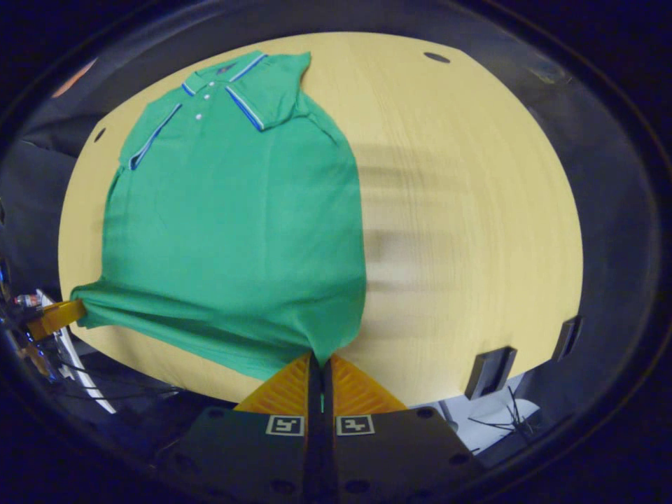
### What's the range from the camera to the spot at pixel (330,274) in millimeters?
202

### What's the z-distance of the spot at pixel (463,346) from the camera in millimeters?
193

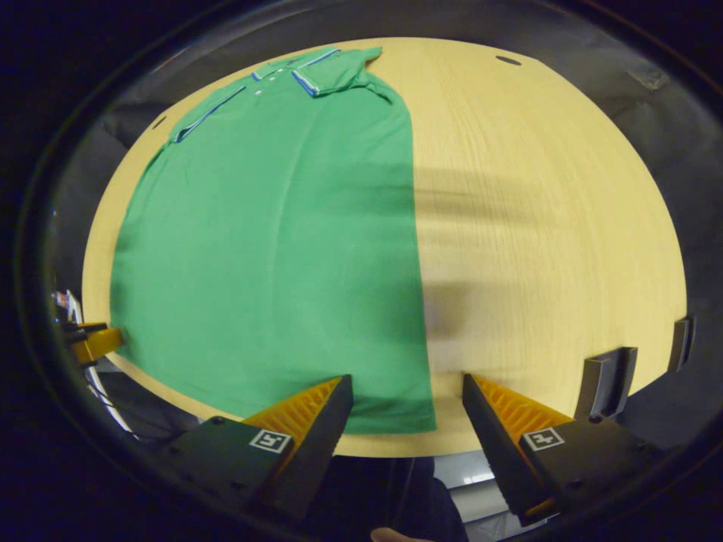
### What's the range from the camera to the spot at pixel (346,201) in millimeters?
158

### What's the z-distance of the spot at pixel (525,170) from the camera in millimeters?
146

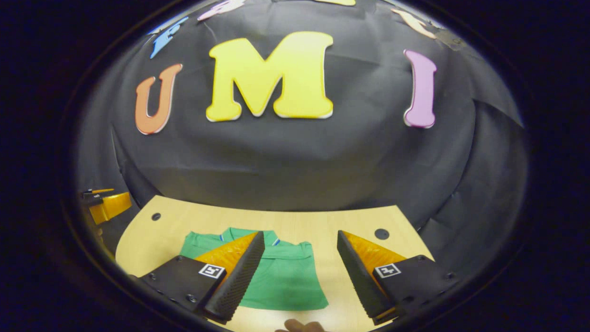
### What's the range from the camera to the spot at pixel (376,102) in millimeters?
334

### What's the z-distance of the spot at pixel (350,68) from the camera in millimeters?
306

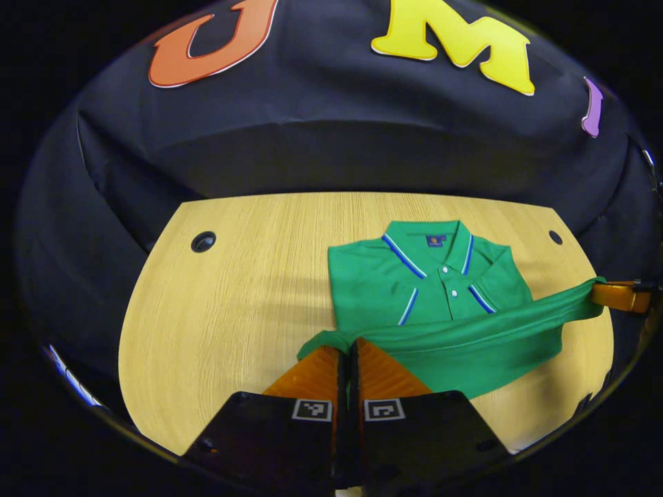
### What's the range from the camera to the spot at pixel (310,178) in millimeters?
433

### What's the z-distance of the spot at pixel (210,203) from the camera in millimeters?
461

